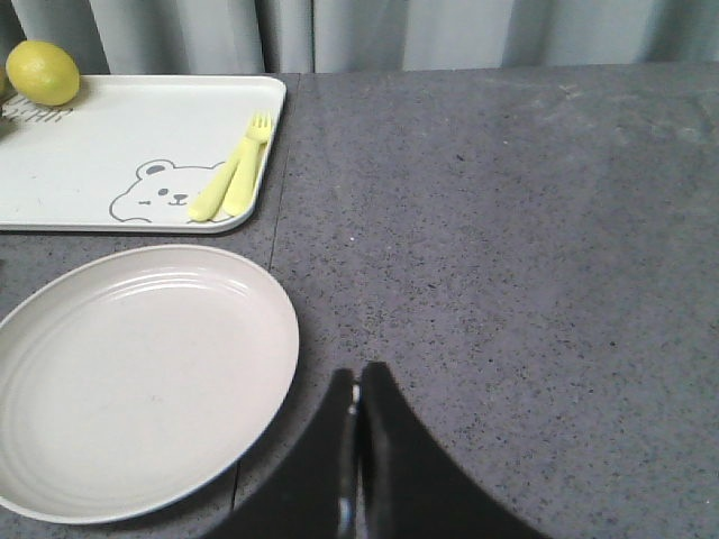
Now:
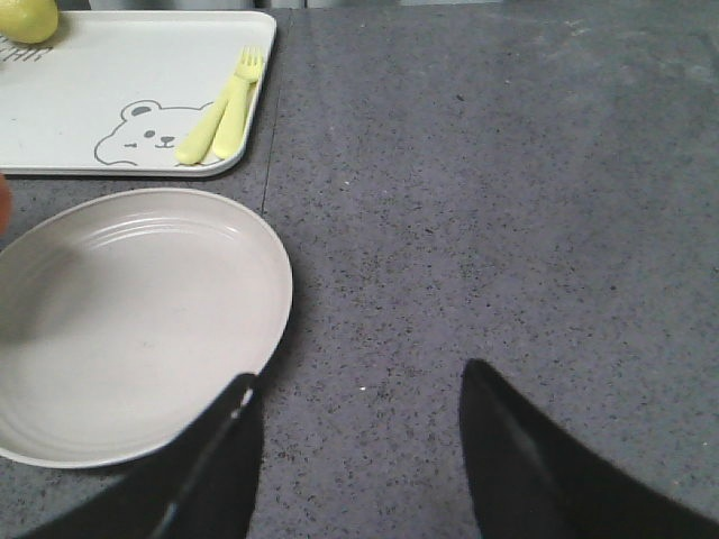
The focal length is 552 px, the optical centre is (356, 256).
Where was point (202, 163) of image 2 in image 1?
[213, 220]
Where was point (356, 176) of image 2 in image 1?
[361, 233]
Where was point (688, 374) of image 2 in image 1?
[689, 431]
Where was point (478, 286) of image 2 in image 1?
[480, 341]
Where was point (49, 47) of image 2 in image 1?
[70, 109]
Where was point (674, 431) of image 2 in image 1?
[677, 489]
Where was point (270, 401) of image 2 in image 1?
[275, 457]
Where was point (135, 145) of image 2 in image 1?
[149, 202]
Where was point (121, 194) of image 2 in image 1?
[134, 251]
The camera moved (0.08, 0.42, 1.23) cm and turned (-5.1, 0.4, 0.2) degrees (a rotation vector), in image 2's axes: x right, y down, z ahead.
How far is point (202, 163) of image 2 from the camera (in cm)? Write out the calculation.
Same point in image 1: (213, 220)
Lens distortion: small
Corrected for the turn = (213, 220) rotated by (5.1, -0.4, -0.2) degrees = (207, 171)
Disparity in y = 171 - 163 = 8 px, too small to triangulate
Estimated depth ≈ 44.7 cm
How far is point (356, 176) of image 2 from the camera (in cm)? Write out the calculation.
Same point in image 1: (361, 233)
Lens distortion: small
Corrected for the turn = (361, 233) rotated by (5.1, -0.4, -0.2) degrees = (357, 183)
Disparity in y = 183 - 176 = 7 px, too small to triangulate
Estimated depth ≈ 43.8 cm
